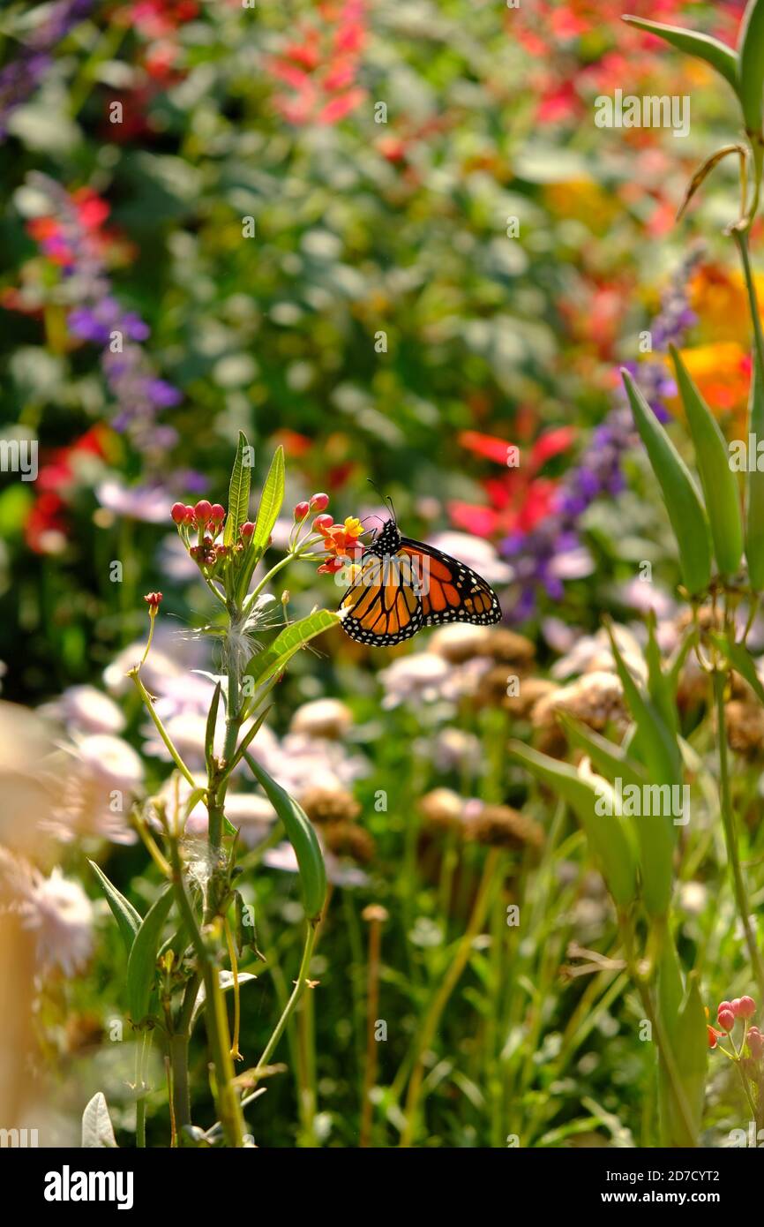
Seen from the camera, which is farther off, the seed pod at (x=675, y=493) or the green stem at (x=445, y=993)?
the green stem
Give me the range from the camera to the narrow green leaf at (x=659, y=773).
59.8 cm
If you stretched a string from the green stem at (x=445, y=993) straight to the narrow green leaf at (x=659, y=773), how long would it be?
29.7 cm
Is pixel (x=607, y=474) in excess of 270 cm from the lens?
no
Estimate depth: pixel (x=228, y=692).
55.2 cm
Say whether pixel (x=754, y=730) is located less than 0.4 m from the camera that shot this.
no
